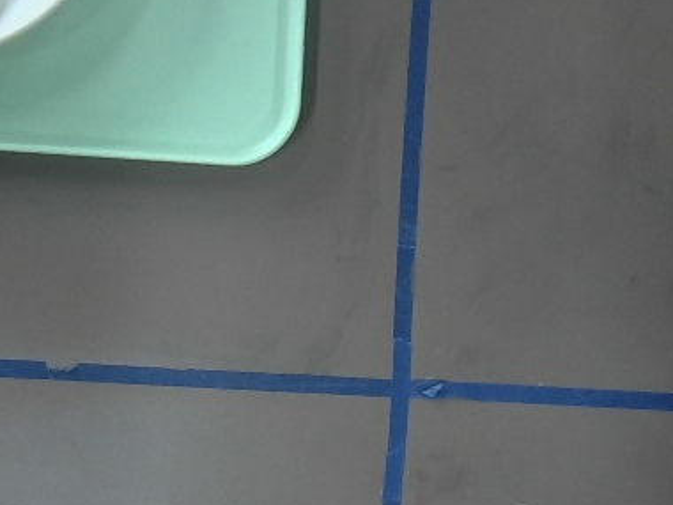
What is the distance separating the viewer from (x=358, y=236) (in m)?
0.439

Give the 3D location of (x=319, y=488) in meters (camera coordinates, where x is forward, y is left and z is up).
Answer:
(0.441, 0.009, -0.128)

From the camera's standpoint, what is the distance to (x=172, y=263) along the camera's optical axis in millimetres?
437

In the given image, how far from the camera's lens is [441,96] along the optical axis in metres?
0.439

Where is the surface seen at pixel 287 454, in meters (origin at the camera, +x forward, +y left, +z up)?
(0.440, 0.026, -0.109)

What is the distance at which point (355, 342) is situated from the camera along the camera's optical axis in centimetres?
44.0

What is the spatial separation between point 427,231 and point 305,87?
0.325 feet

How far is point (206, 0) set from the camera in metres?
0.432

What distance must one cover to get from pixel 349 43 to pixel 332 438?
21.0 cm

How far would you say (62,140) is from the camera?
1.416ft

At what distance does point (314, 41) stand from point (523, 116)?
11.7 centimetres

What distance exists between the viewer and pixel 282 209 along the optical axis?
0.438 meters

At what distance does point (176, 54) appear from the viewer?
0.432m

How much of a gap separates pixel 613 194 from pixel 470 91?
0.310 ft

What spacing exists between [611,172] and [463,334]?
11.7cm

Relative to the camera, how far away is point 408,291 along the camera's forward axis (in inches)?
17.33

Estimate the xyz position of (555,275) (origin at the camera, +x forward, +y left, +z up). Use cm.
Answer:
(44.2, -11.8, -1.3)

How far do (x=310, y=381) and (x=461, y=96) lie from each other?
0.562 ft
